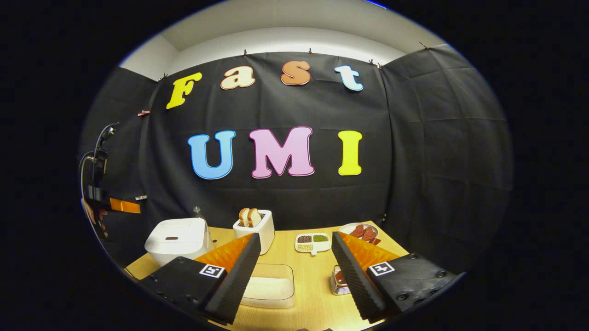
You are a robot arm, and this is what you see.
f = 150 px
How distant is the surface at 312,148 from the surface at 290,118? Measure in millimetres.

Approximately 237 mm

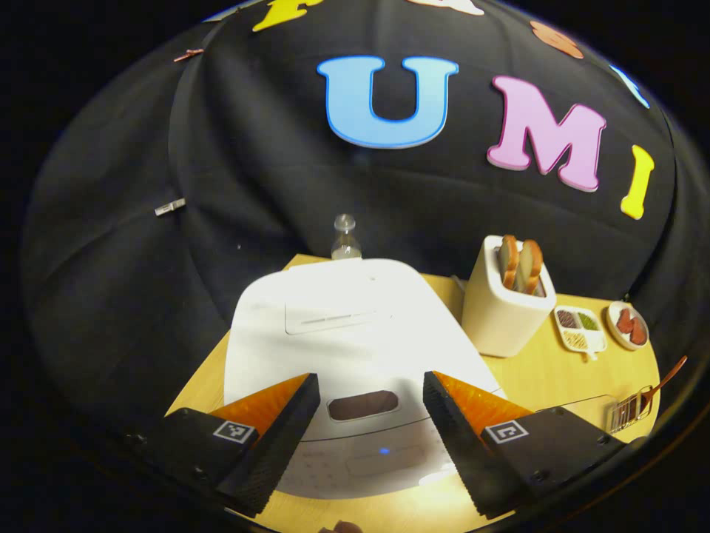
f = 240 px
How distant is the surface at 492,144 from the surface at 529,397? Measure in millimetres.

Approximately 609 mm

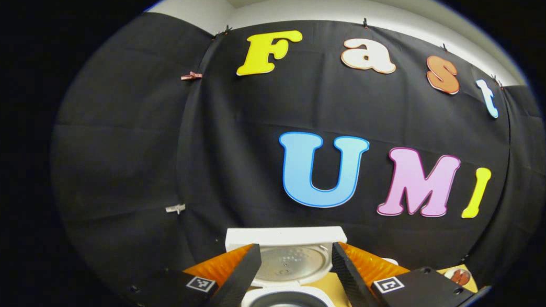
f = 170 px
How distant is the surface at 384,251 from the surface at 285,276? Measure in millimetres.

Approximately 492 mm

